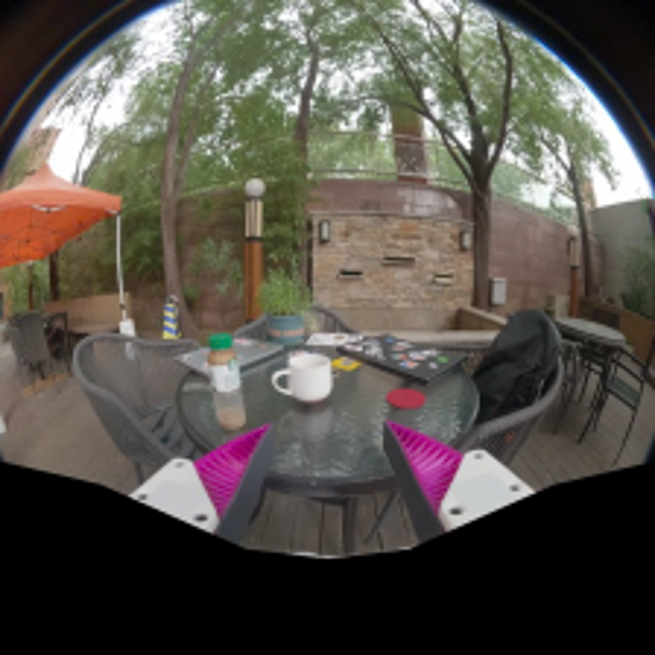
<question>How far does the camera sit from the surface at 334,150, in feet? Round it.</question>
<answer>11 feet.</answer>
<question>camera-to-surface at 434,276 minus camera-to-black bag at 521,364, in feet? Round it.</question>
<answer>10 feet.</answer>
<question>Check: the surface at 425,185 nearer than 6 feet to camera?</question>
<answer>Nope.</answer>
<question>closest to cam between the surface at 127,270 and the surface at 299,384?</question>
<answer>The surface at 299,384.</answer>
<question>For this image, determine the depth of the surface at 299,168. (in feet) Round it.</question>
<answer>9 feet.</answer>
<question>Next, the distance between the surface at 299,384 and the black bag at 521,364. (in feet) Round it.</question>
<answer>2 feet.</answer>
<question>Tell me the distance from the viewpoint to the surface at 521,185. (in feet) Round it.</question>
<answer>11 feet.</answer>
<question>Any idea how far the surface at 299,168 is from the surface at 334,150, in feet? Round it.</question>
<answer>3 feet.</answer>
